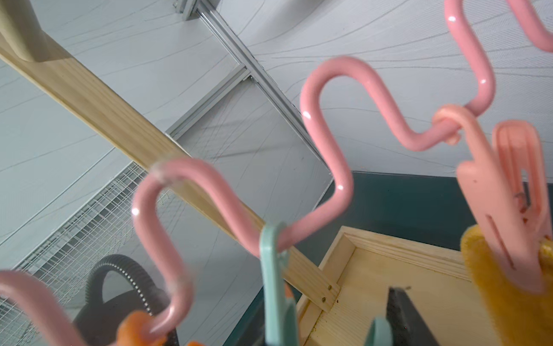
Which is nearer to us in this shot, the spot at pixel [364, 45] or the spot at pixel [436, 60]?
spot at pixel [436, 60]

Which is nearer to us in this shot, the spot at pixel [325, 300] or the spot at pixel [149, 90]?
spot at pixel [325, 300]

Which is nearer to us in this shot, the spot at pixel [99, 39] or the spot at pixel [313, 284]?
spot at pixel [313, 284]

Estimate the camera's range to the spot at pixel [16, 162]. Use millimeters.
630

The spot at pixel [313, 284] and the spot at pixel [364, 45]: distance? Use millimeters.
402

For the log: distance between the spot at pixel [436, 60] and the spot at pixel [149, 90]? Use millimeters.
609

